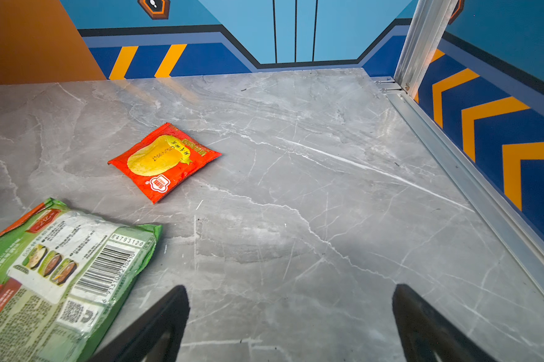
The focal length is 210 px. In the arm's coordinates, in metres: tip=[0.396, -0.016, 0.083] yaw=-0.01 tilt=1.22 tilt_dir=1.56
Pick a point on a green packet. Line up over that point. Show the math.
Green packet: pixel (73, 258)
Where the gripper would land: (291, 328)
Error right in the picture ≈ -0.172 m
Error up in the picture ≈ 0.040 m
Picture right, in the arm's axes = (cos(yaw), sin(yaw)) = (cos(-0.01), sin(-0.01)) = (1.000, -0.010)
Picture up, in the arm's axes = (-sin(yaw), cos(yaw)) = (0.010, 1.000)
Move = error right · picture right + error up · picture up = -0.172 · (1.000, -0.010) + 0.040 · (0.010, 1.000) = (-0.172, 0.042) m
New position = tip + move = (0.396, -0.016) + (-0.172, 0.042) = (0.224, 0.026) m
Length of the move = √((-0.172)² + 0.042²) = 0.177 m
Lined up already (within 0.02 m)? 0.177 ≥ 0.02, so no
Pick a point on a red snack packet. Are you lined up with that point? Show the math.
Red snack packet: pixel (168, 155)
Where the gripper would land: (291, 328)
Error right in the picture ≈ -0.143 m
Error up in the picture ≈ 0.153 m
Picture right, in the arm's axes = (cos(yaw), sin(yaw)) = (cos(-0.01), sin(-0.01)) = (1.000, -0.010)
Picture up, in the arm's axes = (-sin(yaw), cos(yaw)) = (0.010, 1.000)
Move = error right · picture right + error up · picture up = -0.143 · (1.000, -0.010) + 0.153 · (0.010, 1.000) = (-0.141, 0.154) m
New position = tip + move = (0.396, -0.016) + (-0.141, 0.154) = (0.255, 0.138) m
Length of the move = √((-0.141)² + 0.154²) = 0.209 m
Lined up (within 0.02 m)? 0.209 ≥ 0.02, so no
